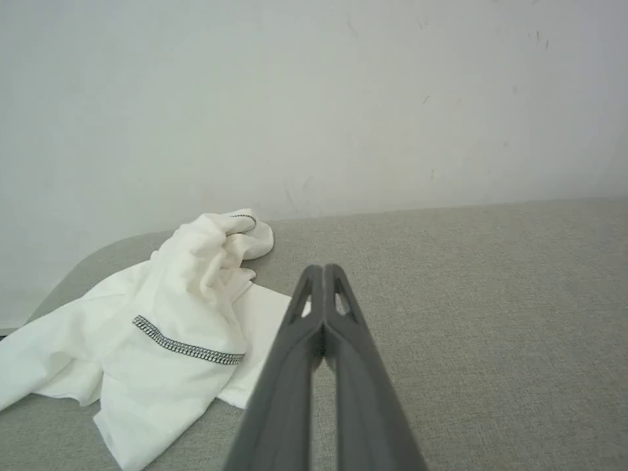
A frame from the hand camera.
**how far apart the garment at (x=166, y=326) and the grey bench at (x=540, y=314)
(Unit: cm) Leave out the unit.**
29.9

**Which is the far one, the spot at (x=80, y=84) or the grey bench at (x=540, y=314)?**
spot at (x=80, y=84)

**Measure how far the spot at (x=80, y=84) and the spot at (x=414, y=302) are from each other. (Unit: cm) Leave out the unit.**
56.1

